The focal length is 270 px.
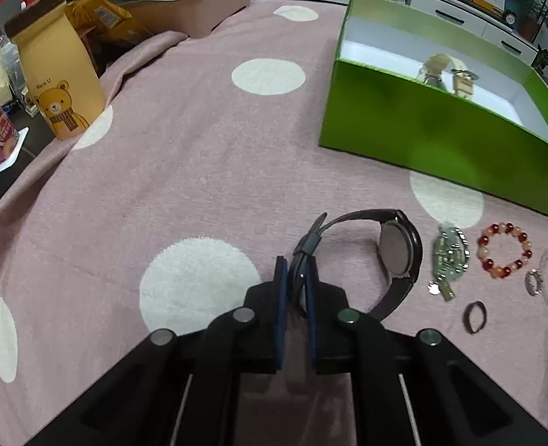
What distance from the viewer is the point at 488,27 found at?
38.85 inches

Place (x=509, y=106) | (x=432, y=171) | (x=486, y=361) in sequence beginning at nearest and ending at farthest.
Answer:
(x=486, y=361), (x=432, y=171), (x=509, y=106)

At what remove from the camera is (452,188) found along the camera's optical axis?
0.175 metres

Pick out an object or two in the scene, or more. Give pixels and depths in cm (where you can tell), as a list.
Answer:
- bear-print paper bag [56,68]
- black watch [398,255]: 12.6 cm

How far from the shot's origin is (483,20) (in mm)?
961

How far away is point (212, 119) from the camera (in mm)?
200

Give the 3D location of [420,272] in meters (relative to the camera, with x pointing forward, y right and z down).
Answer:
(0.146, 0.090, 0.033)

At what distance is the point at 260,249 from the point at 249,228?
0.015m

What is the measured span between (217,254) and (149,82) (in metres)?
0.202

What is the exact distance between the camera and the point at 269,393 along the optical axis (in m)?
0.117

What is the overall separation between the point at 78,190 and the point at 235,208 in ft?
0.422

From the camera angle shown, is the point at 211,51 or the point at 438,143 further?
the point at 211,51

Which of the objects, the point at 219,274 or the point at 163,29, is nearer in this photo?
the point at 219,274

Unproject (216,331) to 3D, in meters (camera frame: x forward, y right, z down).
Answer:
(0.070, -0.017, 0.031)

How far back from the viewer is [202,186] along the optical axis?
171 mm

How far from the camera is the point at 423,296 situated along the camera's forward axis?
0.139 meters

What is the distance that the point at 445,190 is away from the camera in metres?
0.174

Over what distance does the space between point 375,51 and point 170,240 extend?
0.310 meters
